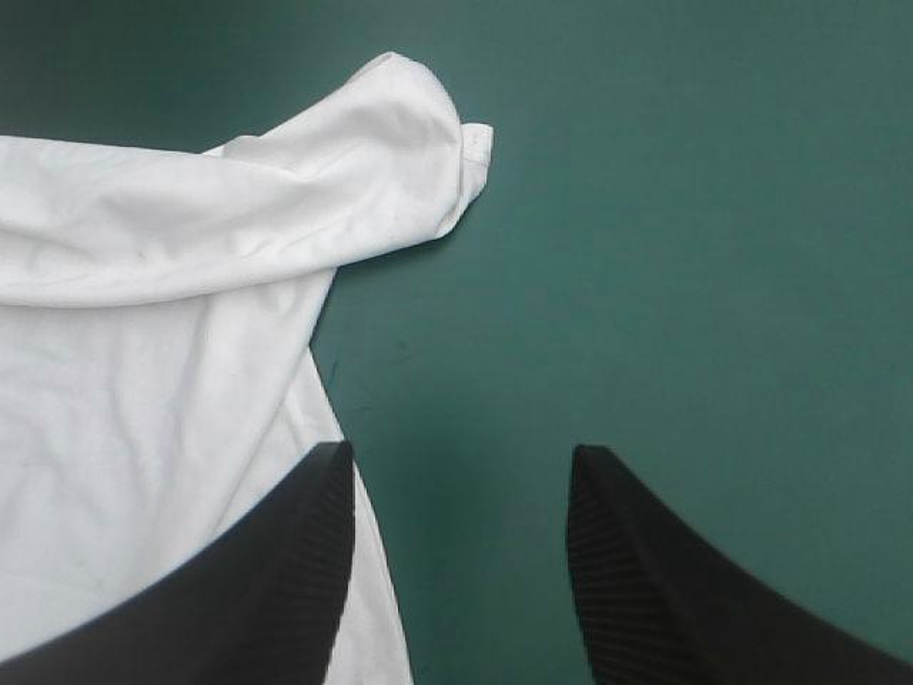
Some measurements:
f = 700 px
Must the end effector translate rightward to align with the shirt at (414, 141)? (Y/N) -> N.
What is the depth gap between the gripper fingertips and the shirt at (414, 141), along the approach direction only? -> ~280 millimetres.
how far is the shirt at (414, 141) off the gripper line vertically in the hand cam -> 24 millimetres up.
